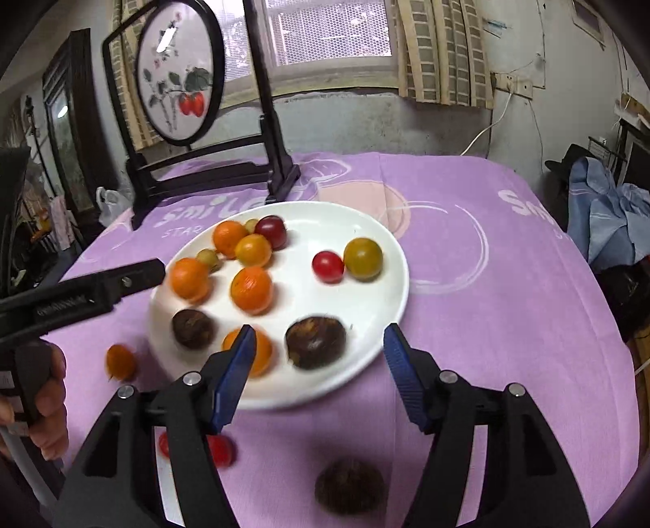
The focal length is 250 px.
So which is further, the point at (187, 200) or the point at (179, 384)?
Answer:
the point at (187, 200)
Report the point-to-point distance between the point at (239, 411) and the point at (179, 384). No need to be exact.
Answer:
12 cm
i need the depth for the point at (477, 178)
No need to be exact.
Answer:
34 cm
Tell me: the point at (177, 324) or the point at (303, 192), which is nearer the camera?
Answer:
the point at (177, 324)
